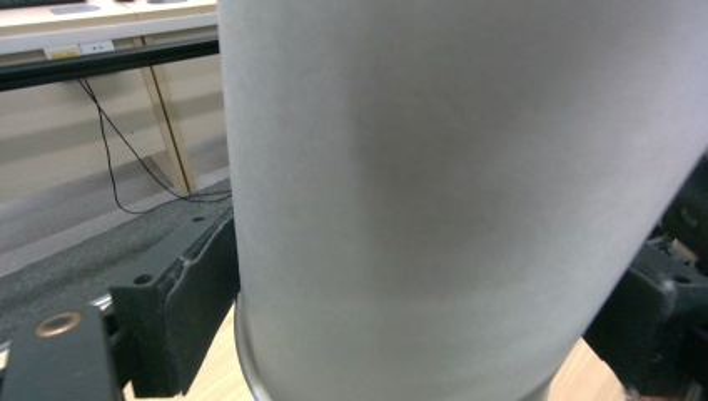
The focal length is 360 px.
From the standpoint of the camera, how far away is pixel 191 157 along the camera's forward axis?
1521 millimetres

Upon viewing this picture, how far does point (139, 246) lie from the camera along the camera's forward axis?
1.33 metres

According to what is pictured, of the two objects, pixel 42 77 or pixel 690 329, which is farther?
pixel 42 77

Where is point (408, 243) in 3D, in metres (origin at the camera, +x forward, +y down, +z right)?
(0.051, 0.006, 0.008)

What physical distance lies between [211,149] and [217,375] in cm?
134.1

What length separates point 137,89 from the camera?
1226 millimetres

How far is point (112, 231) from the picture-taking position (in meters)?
1.37

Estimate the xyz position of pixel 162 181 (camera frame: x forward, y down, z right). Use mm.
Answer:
(1508, -82, -800)

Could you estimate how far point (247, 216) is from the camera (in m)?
0.06

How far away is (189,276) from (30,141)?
1.40 meters

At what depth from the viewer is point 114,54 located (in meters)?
0.81

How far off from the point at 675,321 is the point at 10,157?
148.5 centimetres

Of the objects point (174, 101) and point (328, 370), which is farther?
point (174, 101)

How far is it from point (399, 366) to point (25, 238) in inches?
68.03

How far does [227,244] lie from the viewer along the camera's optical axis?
8.3 centimetres

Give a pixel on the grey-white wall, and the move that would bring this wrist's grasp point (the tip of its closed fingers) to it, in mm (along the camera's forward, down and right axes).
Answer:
(434,191), offset (-67, -9, 1)

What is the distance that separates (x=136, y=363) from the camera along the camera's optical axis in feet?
0.21

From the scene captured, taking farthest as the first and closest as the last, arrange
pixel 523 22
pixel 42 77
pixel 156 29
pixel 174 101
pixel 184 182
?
pixel 184 182
pixel 174 101
pixel 156 29
pixel 42 77
pixel 523 22
